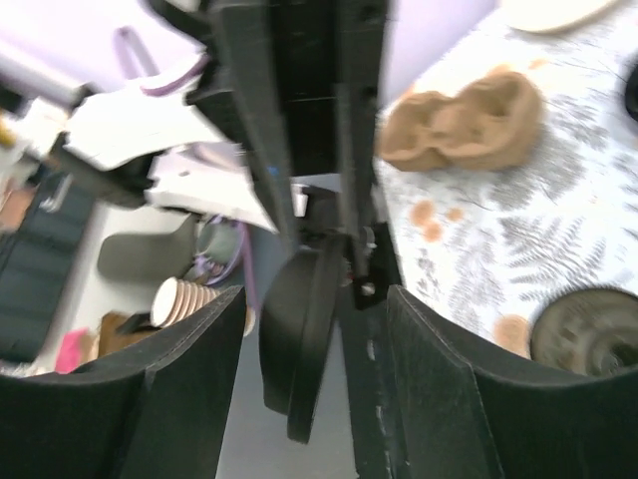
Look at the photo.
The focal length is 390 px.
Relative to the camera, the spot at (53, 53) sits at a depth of 67cm.
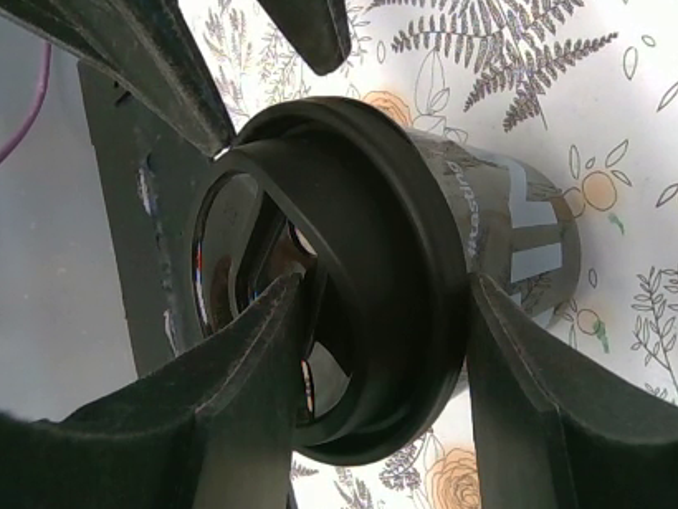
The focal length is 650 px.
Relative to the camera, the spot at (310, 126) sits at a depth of 15cm.
